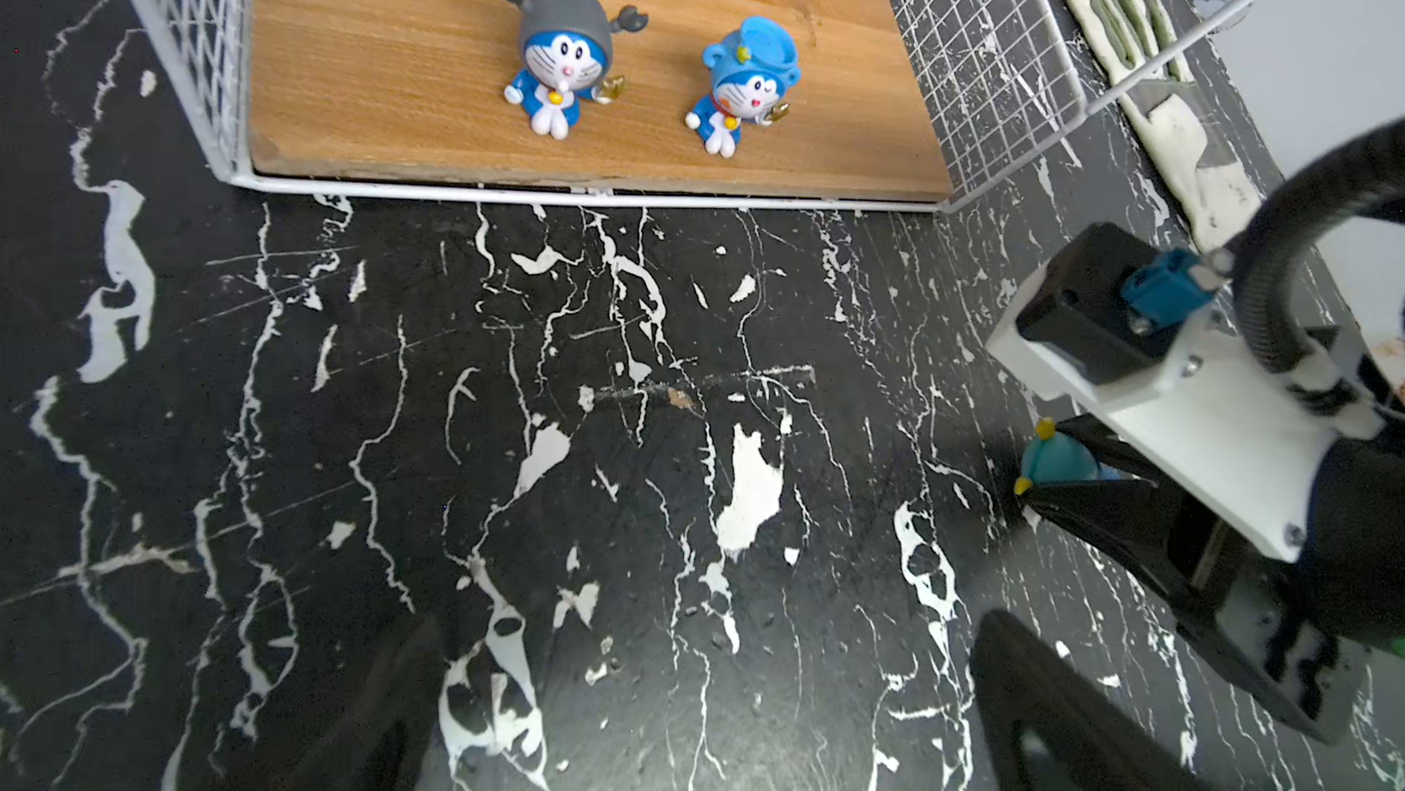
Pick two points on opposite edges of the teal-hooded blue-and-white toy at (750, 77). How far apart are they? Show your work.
True size ≈ 4.8 cm
Edges: (689, 126), (794, 42)
Apparent size = √((794 - 689)² + (126 - 42)²) = 134 px
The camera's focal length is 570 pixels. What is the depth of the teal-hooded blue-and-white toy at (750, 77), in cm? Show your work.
Depth = focal length × true size / apparent size = 570 × 4.8 / 134 = 20.4 cm
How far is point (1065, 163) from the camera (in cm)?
37.5
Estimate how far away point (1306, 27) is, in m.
0.564
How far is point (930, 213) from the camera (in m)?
0.297
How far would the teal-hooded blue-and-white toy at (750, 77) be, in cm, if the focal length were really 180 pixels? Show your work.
Depth = focal length × true size / apparent size = 180 × 4.8 / 134 = 6.4 cm
